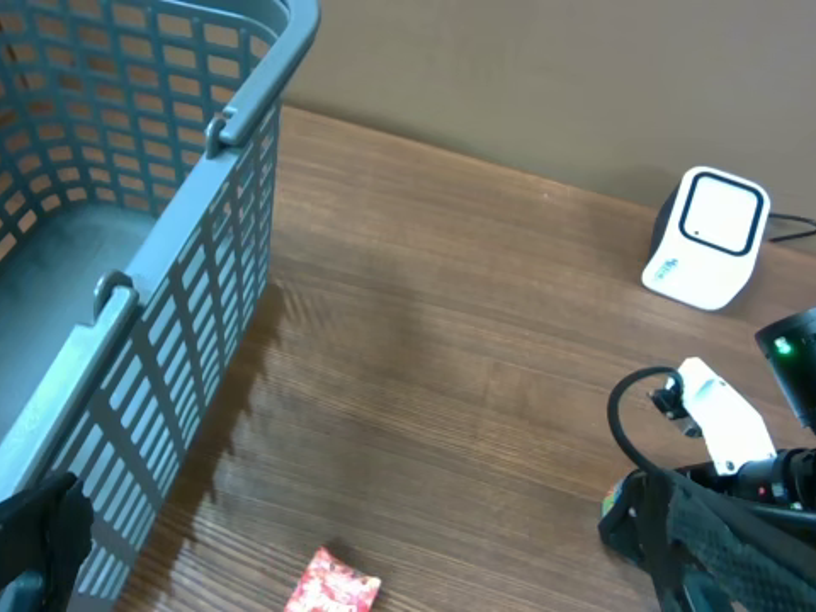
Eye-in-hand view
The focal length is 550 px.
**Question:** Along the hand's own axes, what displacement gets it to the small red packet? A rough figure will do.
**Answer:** Left: 0.03 meters, down: 0.26 meters, forward: 0.18 meters.

